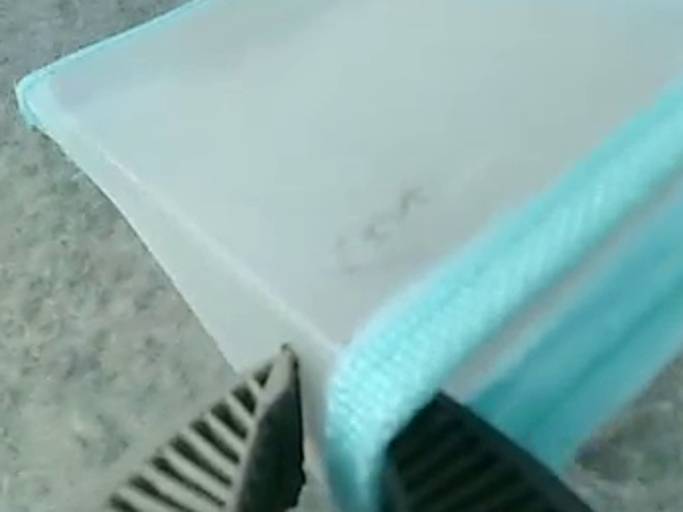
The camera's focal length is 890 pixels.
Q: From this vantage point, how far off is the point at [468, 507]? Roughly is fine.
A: It's roughly 4 in from the lens.
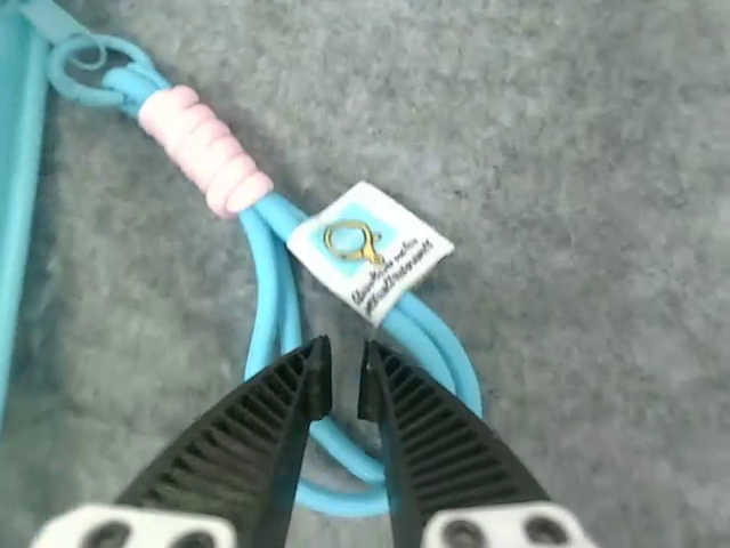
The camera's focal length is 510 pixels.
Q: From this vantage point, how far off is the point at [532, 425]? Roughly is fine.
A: It's roughly 5 in from the lens.
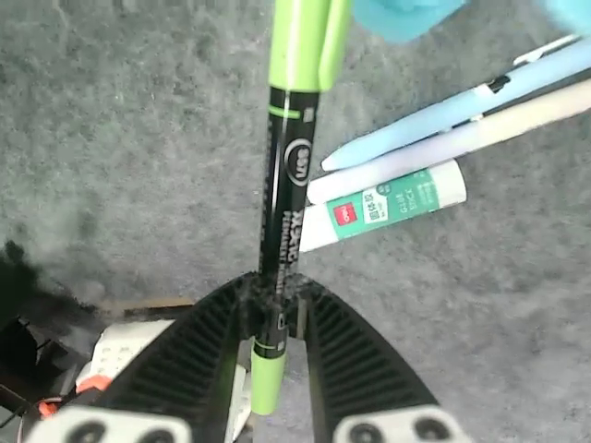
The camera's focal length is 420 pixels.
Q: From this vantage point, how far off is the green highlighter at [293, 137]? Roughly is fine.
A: It's roughly 4 in from the lens.
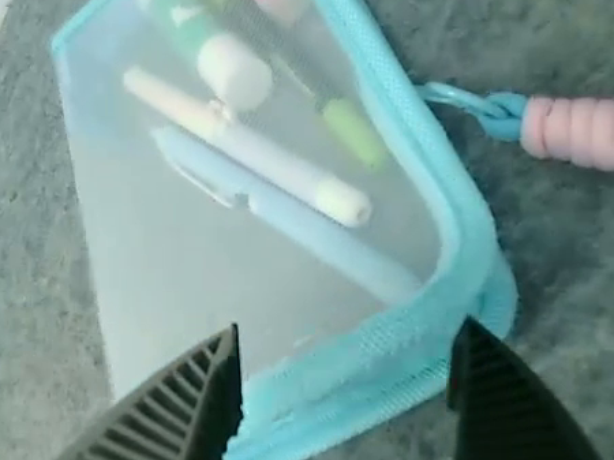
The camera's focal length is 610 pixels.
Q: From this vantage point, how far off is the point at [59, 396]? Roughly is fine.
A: It's roughly 9 in from the lens.
